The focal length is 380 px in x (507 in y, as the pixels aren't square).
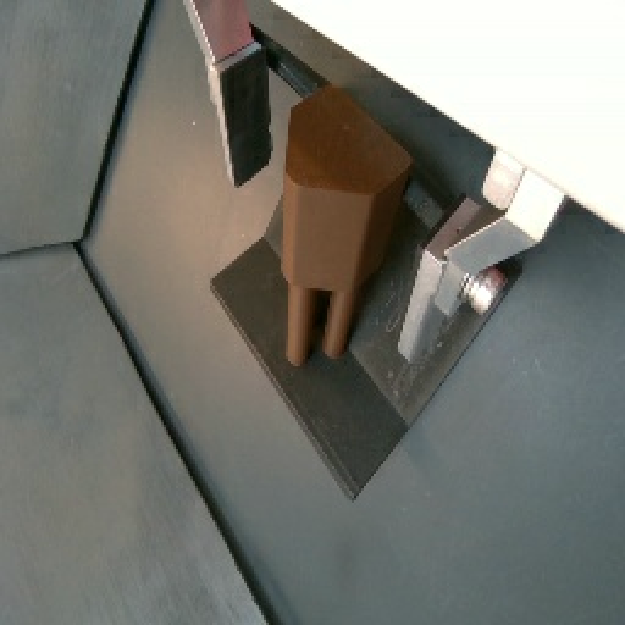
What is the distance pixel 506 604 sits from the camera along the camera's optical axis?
180 mm

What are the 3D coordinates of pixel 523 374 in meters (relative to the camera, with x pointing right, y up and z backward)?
(0.098, -0.021, -0.169)

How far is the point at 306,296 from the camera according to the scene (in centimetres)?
16.1

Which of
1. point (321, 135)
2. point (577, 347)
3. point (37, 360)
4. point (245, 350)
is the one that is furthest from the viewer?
point (37, 360)

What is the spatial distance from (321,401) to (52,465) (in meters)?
0.23

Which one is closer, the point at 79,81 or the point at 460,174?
the point at 460,174

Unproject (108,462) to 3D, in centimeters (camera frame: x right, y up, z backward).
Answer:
(-15.1, -8.7, -29.0)

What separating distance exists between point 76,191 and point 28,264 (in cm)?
7.9

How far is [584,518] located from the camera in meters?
0.16

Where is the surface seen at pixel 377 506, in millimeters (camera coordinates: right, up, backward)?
(40, -82, -214)

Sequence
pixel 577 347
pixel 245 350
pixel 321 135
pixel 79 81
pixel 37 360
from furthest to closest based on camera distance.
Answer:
pixel 37 360
pixel 79 81
pixel 245 350
pixel 577 347
pixel 321 135

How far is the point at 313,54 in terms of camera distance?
0.704 feet

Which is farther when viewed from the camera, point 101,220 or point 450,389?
point 101,220

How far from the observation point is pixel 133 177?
313mm

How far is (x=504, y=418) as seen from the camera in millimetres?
175

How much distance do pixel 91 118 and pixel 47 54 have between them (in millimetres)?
42

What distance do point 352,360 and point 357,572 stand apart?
0.322 ft

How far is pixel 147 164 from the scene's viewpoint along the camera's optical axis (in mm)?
302

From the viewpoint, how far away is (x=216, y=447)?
0.28 m

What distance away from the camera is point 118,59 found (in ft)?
0.96

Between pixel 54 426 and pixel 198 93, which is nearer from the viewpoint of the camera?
pixel 198 93

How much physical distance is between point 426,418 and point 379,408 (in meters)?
0.02

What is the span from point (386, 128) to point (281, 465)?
0.545 ft
